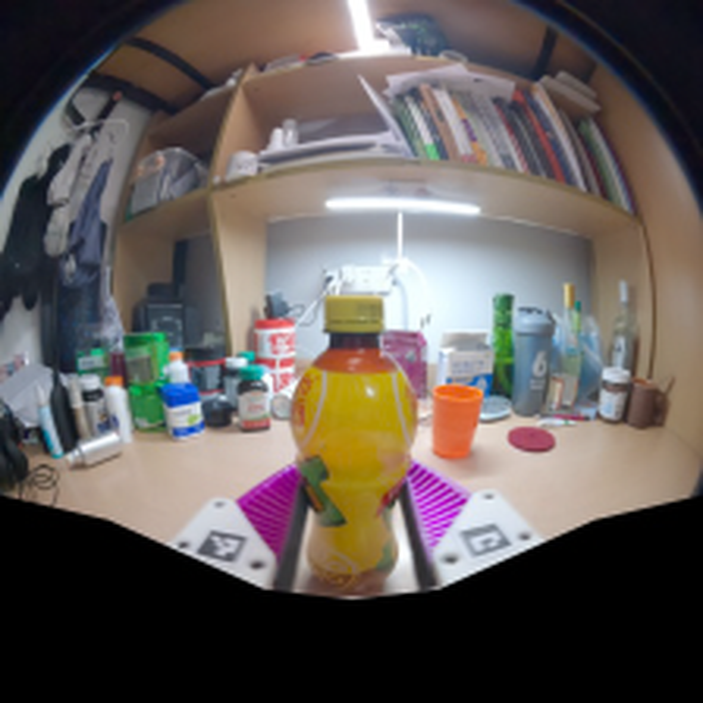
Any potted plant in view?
Nope
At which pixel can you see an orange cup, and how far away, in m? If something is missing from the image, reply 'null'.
[459, 418], 0.34 metres
